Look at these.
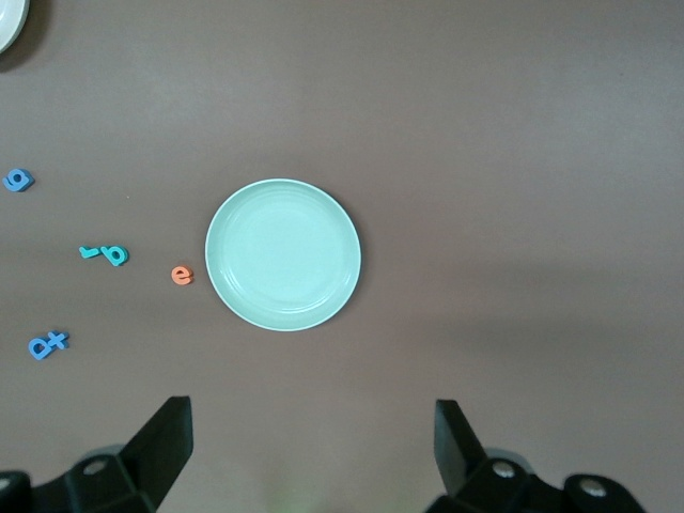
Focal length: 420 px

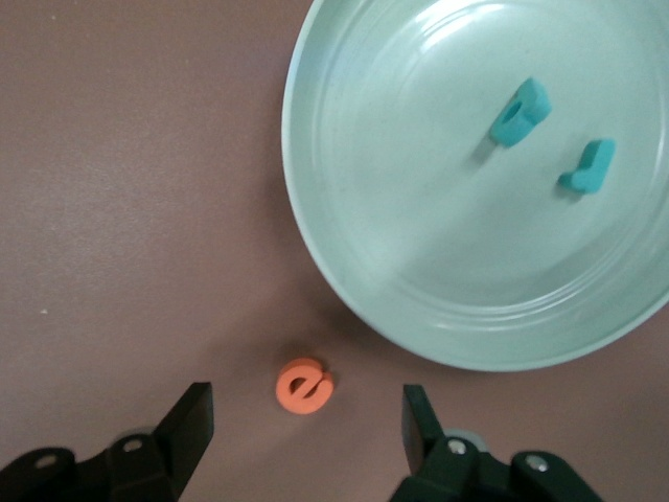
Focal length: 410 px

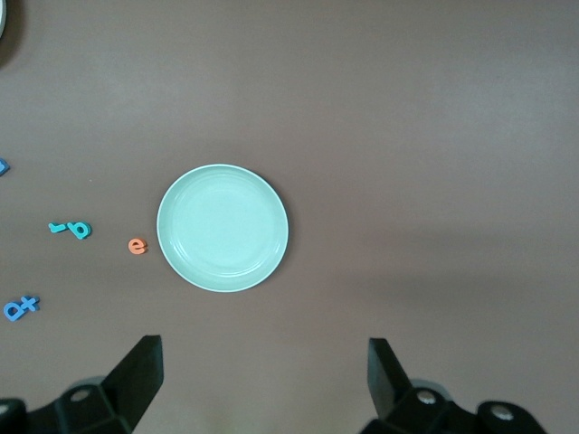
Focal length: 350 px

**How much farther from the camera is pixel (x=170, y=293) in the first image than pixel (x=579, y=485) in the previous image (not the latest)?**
0.475 m

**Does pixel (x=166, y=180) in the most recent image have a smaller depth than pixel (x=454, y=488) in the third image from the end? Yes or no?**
No

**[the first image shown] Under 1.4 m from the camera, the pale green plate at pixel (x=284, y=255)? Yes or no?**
Yes

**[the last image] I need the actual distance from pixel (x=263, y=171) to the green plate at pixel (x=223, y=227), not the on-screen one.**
Approx. 0.107 m

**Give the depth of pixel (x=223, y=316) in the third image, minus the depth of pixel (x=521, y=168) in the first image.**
0.076 m

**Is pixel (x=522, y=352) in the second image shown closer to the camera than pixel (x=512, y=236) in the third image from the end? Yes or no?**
Yes

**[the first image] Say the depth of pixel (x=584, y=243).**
Approx. 0.519 m

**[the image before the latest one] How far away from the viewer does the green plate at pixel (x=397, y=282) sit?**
Approx. 0.186 m

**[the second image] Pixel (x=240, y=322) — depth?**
Approx. 0.192 m

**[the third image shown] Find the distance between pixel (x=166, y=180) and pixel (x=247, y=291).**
Approx. 0.216 m

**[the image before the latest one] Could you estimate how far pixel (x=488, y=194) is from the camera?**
Approx. 0.187 m

